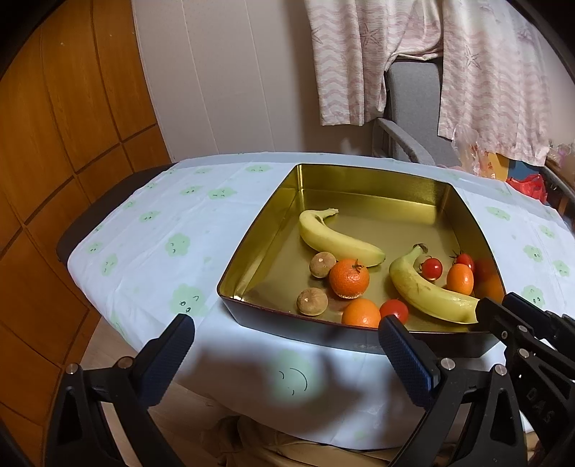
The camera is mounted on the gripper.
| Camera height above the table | 19.4 centimetres |
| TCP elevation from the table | 8.0 centimetres |
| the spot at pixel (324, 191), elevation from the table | 0.0 centimetres |
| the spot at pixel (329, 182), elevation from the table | 1.7 centimetres |
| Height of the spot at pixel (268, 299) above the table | 0.0 centimetres |
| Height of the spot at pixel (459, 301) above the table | 2.6 centimetres |
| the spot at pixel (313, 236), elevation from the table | 3.0 centimetres |
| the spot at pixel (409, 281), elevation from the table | 2.5 centimetres |
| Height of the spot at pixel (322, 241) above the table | 2.9 centimetres |
